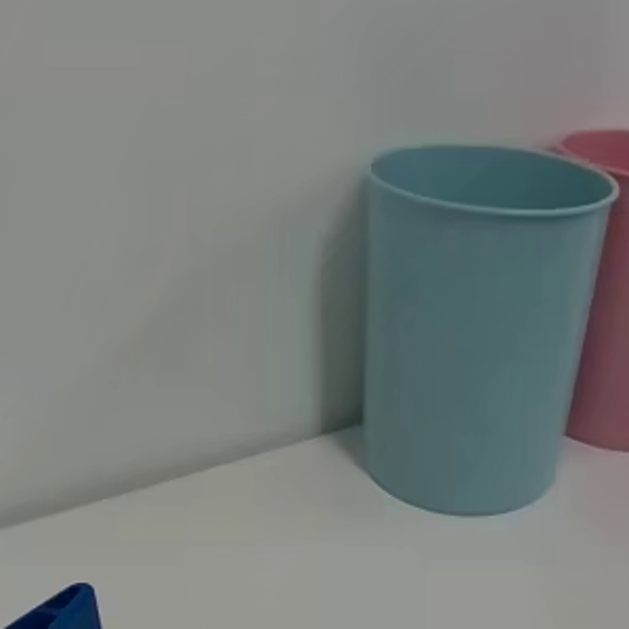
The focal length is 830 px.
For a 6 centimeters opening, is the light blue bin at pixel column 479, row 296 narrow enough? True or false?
false
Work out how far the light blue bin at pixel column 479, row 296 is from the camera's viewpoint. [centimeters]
49.5 centimeters.
